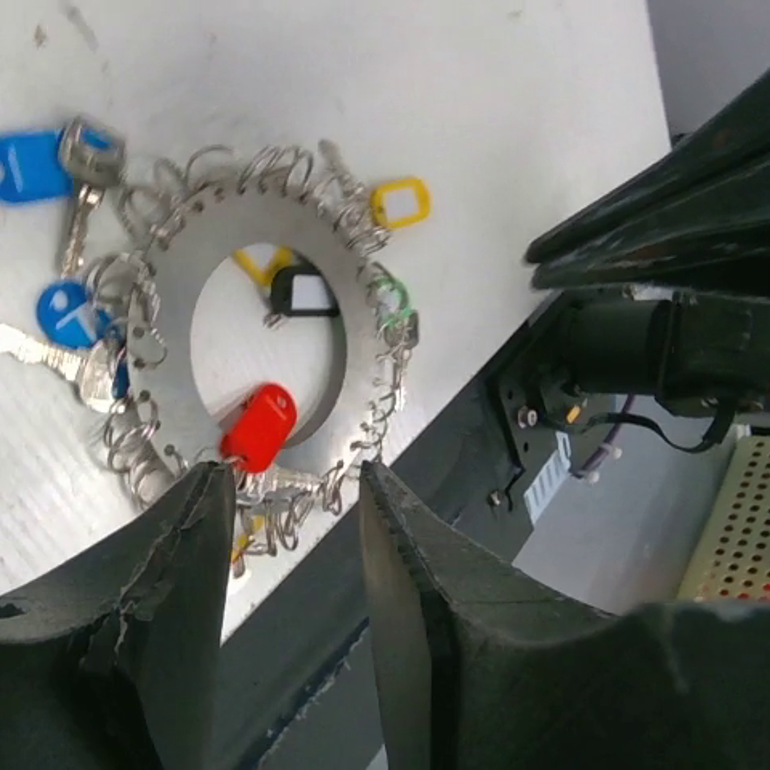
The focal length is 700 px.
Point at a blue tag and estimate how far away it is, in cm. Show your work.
Pixel: (20, 172)
Edge pixels: (17, 134), (27, 202)
Size in pixels = √((27 − 17)² + (202 − 134)²) = 69 px
True size ≈ 2.2 cm
Depth = focal length × true size ÷ size in pixels = 700 × 2.2 ÷ 69 = 22.3 cm
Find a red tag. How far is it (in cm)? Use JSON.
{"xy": [260, 432], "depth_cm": 29.3}
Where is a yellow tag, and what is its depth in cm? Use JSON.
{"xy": [398, 196], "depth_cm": 35.4}
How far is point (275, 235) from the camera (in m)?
0.298
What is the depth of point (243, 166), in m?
0.300
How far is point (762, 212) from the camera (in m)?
0.153
